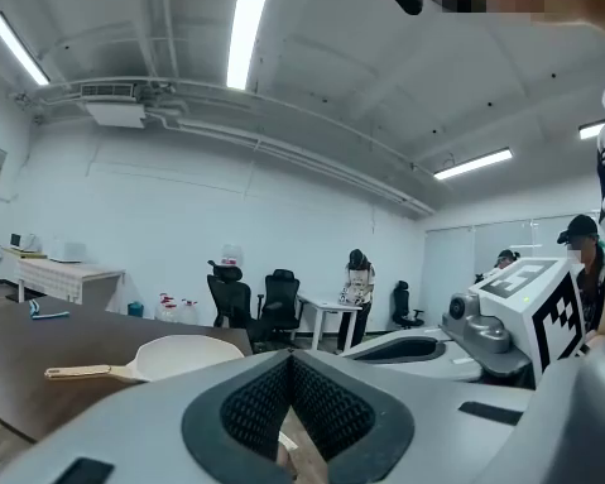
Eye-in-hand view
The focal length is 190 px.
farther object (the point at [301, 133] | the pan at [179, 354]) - the point at [301, 133]
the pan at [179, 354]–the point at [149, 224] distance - 2.8 m
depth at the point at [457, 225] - 4.0 m
